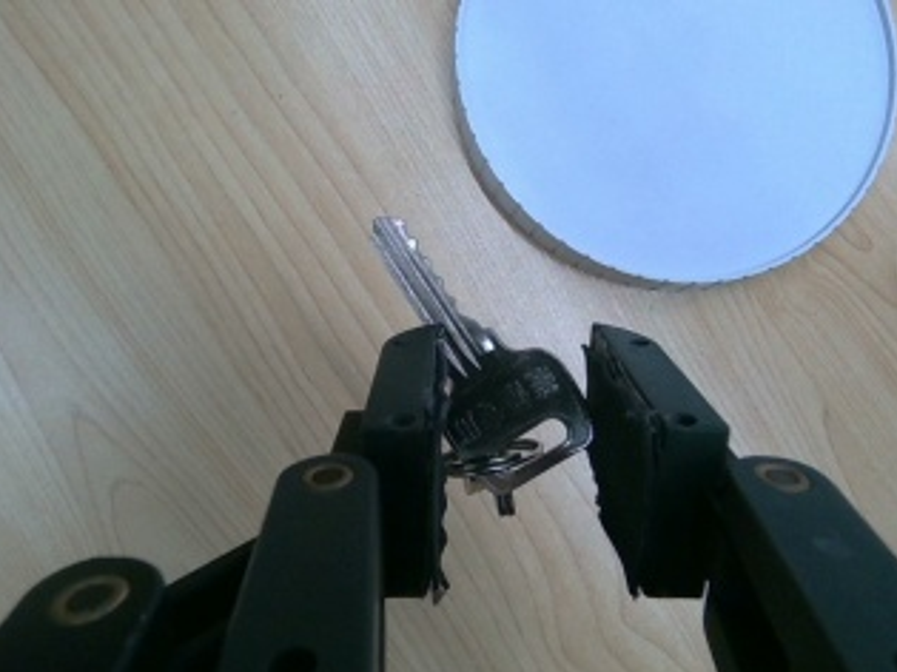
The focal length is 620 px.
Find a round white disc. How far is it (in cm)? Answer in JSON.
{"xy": [676, 126], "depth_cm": 23.1}
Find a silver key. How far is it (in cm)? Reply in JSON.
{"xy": [516, 391], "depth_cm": 10.1}
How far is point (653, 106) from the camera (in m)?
0.23
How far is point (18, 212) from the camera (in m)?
0.22
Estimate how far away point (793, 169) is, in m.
0.23
